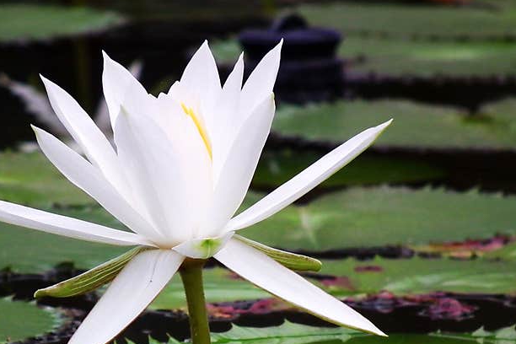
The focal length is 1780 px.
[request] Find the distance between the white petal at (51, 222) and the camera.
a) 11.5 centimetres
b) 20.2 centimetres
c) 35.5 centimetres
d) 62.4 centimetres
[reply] d) 62.4 centimetres
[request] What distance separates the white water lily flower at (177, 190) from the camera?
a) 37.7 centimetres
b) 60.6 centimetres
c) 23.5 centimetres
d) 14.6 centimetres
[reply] b) 60.6 centimetres
